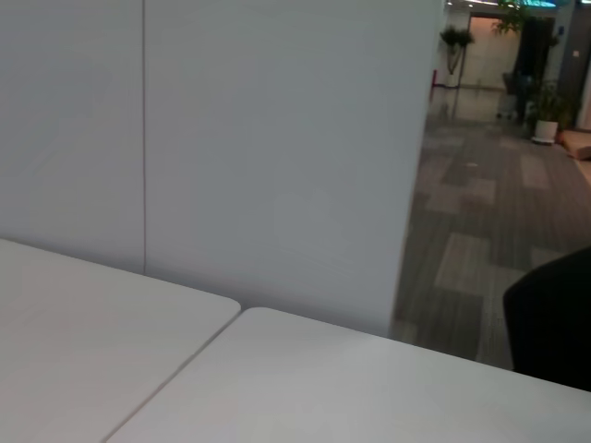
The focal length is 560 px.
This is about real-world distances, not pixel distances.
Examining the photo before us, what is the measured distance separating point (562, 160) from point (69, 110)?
18.688ft

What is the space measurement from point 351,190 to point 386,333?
8.36 inches

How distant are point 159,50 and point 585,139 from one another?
19.903 ft

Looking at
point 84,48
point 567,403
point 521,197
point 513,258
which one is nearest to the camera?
point 567,403

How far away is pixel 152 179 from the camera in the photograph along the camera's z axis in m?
0.849

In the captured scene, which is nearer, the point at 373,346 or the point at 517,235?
the point at 373,346

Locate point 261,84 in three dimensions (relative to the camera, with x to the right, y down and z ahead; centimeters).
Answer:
(-3.6, -18.6, 75.1)

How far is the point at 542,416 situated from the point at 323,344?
0.260m

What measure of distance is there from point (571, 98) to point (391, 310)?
6.159m

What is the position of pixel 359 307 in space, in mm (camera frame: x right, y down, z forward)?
(100, 119, 799)

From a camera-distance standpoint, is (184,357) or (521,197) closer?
(184,357)

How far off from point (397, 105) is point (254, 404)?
394mm

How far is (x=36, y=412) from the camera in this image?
559 mm

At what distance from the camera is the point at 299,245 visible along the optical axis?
0.802 meters

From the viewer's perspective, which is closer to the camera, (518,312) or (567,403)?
(567,403)

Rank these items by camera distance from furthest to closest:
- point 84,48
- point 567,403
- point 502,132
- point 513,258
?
point 502,132, point 513,258, point 84,48, point 567,403

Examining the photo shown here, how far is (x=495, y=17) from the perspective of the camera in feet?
20.097

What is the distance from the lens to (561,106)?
240.04 inches

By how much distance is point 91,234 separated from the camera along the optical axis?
36.00 inches

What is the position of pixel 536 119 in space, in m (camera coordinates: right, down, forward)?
(2.713, -1.148, 6.223)

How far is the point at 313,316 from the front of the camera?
0.828m

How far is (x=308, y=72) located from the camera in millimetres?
726

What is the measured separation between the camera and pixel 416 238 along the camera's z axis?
323.1 centimetres
